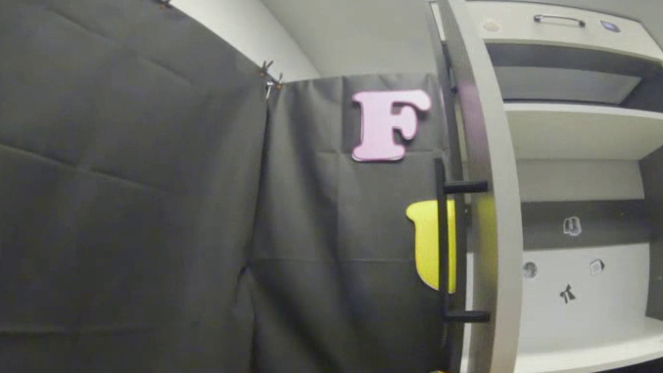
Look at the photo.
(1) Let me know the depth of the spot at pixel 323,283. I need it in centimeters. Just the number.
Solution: 93.1
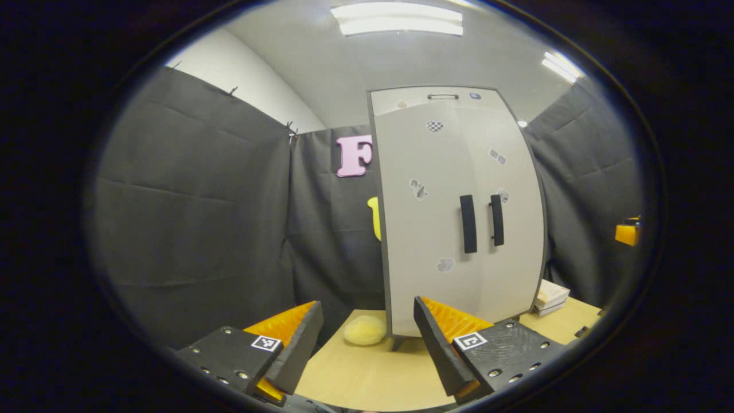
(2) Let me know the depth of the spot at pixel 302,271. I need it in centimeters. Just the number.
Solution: 76.0
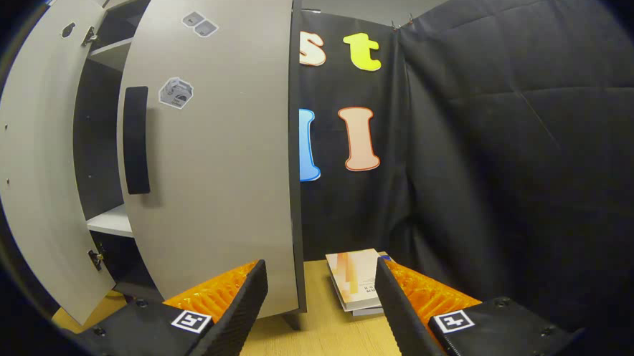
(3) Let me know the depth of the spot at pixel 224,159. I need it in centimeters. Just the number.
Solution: 30.9
